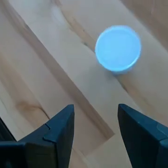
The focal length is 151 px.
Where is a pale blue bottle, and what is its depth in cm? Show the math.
Pixel: (117, 48)
Endpoints: (103, 66), (132, 29)
Span in the image = sqrt((132 - 103)^2 + (66 - 29)^2) = 47 px
Physical span ≈ 2.8 cm
Distance = focal length * physical span / span in the image = 151 * 2.8 / 47 = 9.0 cm
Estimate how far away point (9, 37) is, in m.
0.176
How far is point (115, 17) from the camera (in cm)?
14.8
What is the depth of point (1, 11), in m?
0.178
